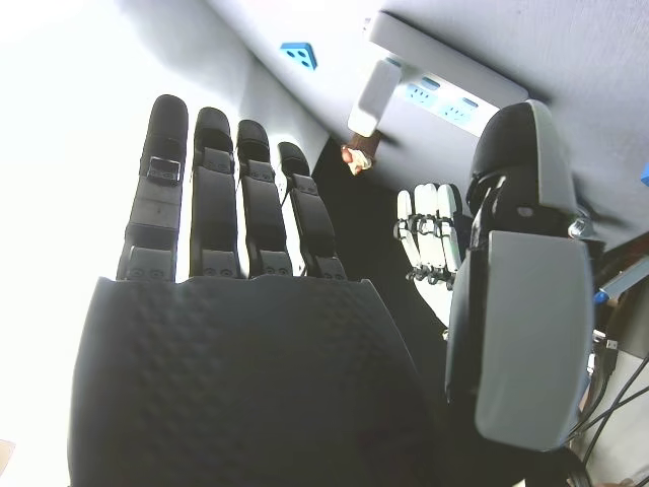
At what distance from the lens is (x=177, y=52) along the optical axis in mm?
418

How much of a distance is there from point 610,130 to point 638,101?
53 millimetres

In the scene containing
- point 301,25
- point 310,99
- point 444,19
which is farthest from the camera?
point 310,99

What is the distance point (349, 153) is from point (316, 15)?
25.4cm

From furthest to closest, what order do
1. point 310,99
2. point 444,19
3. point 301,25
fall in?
point 310,99 → point 301,25 → point 444,19

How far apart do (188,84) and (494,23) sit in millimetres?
386

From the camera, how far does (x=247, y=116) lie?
1.756 ft

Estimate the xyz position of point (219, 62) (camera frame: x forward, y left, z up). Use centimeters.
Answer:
(46.5, 15.7, 29.3)

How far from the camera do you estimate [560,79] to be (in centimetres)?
27.4

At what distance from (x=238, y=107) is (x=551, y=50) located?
1.404 feet

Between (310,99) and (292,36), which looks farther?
(310,99)

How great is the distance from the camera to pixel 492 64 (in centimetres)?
29.5

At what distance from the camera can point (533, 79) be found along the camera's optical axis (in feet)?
0.950

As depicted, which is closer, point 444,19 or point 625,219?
point 444,19

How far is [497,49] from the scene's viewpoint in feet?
0.901

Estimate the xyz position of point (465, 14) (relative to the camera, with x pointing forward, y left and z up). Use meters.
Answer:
(0.255, -0.116, 0.204)

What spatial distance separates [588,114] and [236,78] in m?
0.463

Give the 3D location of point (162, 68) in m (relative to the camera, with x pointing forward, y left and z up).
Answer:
(0.411, 0.215, 0.254)

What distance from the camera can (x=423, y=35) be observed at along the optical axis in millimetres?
287

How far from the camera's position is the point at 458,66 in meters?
0.295

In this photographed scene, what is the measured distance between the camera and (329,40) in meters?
0.373

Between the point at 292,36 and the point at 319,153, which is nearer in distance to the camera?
the point at 292,36

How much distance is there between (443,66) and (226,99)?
0.340 m
